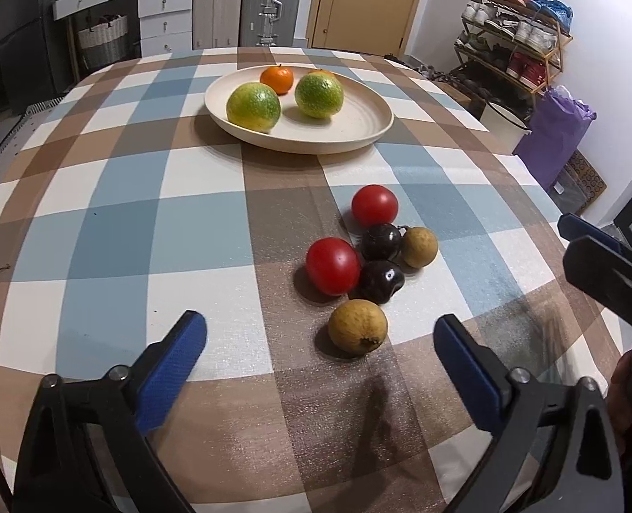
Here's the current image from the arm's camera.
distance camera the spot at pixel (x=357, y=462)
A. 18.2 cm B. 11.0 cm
B. 11.0 cm
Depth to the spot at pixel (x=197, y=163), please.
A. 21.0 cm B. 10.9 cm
A. 21.0 cm
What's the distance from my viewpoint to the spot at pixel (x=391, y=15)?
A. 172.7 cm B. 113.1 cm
A. 172.7 cm
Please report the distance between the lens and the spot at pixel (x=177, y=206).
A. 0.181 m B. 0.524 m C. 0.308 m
A. 0.181 m
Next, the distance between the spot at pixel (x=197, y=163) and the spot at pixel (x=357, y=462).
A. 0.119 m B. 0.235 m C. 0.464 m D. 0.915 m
B. 0.235 m
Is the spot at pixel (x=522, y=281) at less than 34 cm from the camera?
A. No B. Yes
B. Yes
